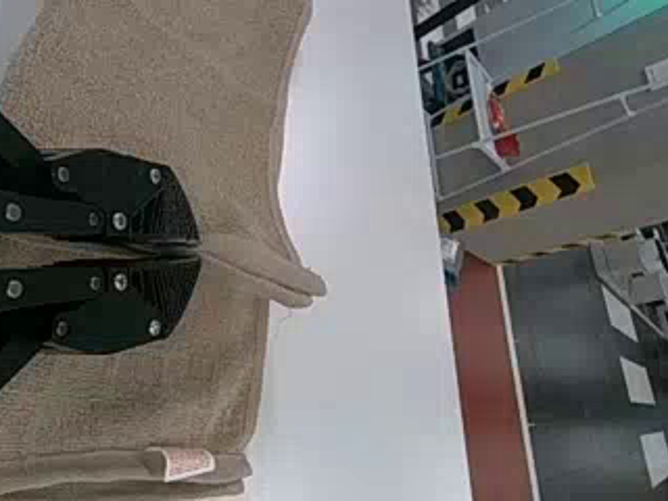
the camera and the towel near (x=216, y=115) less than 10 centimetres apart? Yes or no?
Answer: no
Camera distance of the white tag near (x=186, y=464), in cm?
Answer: Its depth is about 23.3 centimetres.
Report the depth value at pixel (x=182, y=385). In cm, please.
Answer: 24.1 centimetres.
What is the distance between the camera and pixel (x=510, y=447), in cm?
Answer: The depth is 257.3 centimetres.
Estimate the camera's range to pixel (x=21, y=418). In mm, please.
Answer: 189 millimetres, roughly.
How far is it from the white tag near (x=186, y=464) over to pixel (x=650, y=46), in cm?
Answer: roughly 250.1 centimetres
